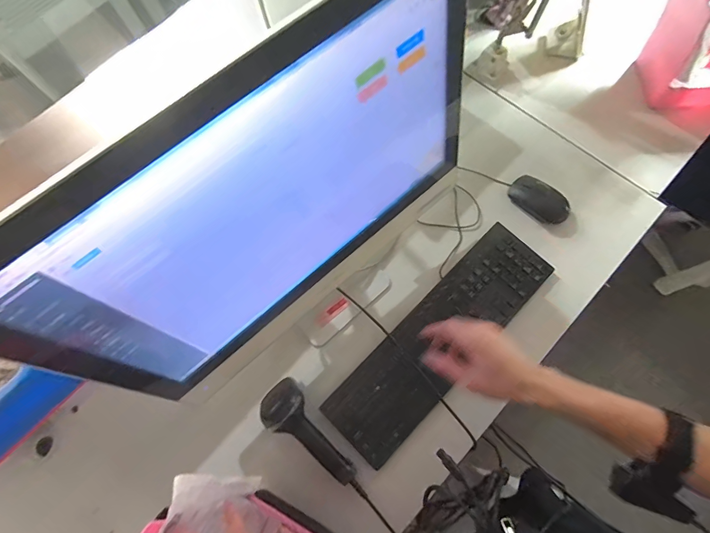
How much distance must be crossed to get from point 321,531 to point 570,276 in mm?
574

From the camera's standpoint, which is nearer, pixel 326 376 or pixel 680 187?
pixel 326 376

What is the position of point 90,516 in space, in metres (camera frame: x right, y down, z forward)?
(-0.400, 0.378, 0.572)

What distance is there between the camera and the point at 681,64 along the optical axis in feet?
2.221

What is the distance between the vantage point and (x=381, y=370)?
1.985 ft

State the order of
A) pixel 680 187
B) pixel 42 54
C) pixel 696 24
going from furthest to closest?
1. pixel 42 54
2. pixel 680 187
3. pixel 696 24

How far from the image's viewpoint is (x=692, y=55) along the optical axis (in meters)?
0.642

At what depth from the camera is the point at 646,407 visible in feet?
1.408

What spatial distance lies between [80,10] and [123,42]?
0.199 m

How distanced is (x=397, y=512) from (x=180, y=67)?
6.115 ft

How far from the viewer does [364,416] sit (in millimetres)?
592

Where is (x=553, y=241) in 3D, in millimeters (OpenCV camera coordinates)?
(362, -46, 688)

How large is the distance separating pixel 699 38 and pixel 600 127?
0.181 m

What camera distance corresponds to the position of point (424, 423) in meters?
0.585

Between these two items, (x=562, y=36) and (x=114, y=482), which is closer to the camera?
(x=114, y=482)

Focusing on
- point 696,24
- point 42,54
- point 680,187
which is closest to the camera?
point 696,24

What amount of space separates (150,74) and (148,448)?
1631 millimetres

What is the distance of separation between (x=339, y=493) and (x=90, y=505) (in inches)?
15.14

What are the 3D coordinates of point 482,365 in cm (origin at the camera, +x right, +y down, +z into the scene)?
(15.9, 12.4, 47.2)

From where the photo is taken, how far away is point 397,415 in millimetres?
590

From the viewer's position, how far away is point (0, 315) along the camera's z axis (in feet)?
0.919

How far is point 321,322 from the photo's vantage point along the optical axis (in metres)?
0.652

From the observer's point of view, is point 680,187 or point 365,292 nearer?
point 365,292
